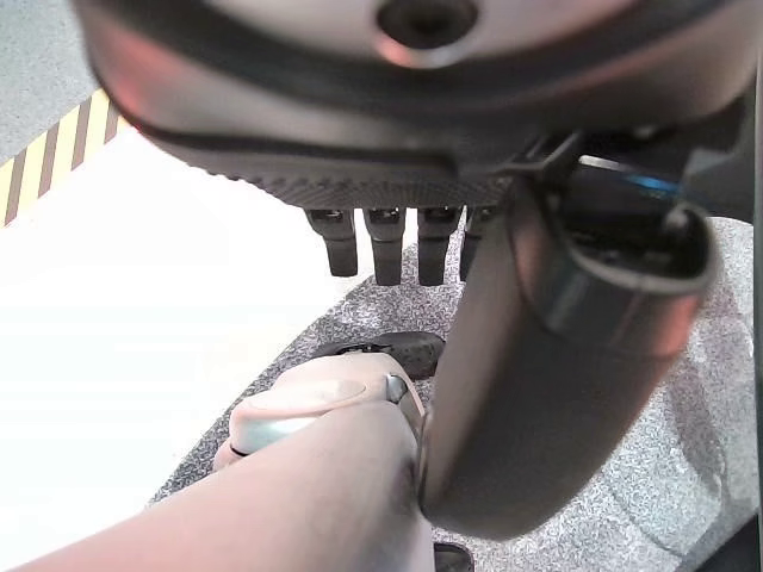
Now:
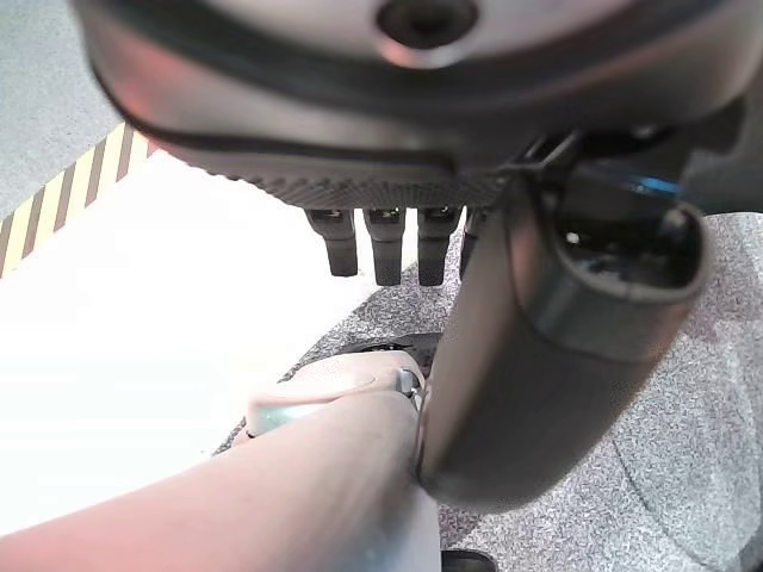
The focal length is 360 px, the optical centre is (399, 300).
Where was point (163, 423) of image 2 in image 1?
[131, 428]
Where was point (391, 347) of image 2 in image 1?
[369, 347]
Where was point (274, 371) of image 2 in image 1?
[248, 372]
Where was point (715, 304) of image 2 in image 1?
hidden
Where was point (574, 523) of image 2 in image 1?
hidden
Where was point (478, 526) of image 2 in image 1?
hidden
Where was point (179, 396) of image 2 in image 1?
[147, 399]
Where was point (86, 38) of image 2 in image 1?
on the gripper
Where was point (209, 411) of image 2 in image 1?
[180, 415]
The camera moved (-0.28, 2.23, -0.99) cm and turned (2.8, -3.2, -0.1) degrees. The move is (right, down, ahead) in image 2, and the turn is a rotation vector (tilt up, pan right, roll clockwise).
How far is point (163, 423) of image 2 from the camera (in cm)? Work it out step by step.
Match in image 1: (131, 428)
Lens distortion: small
With the camera's turn undone = (131, 428) rotated by (-2.8, 3.2, 0.1) degrees = (156, 442)
Disparity in y = 442 − 423 = 19 px
Pixels from centre = 442 − 300 = 142 px
Depth = (focal length × move down − pixels from centre × move ahead) ÷ disparity = (360 × 2.23 − 142 × (-0.99)) ÷ 19 = (802.8 − (-140.58)) ÷ 19 = 943.38 ÷ 19 = 49.7 cm
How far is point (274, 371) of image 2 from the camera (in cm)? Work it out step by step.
Match in image 1: (248, 372)
Lens distortion: small
With the camera's turn undone = (248, 372) rotated by (-2.8, 3.2, 0.1) degrees = (269, 388)
Disparity in y = 388 − 371 = 17 px
Pixels from centre = 388 − 300 = 88 px
Depth = (focal length × move down − pixels from centre × move ahead) ÷ disparity = (360 × 2.23 − 88 × (-0.99)) ÷ 17 = (802.8 − (-87.12)) ÷ 17 = 889.92 ÷ 17 = 52.3 cm
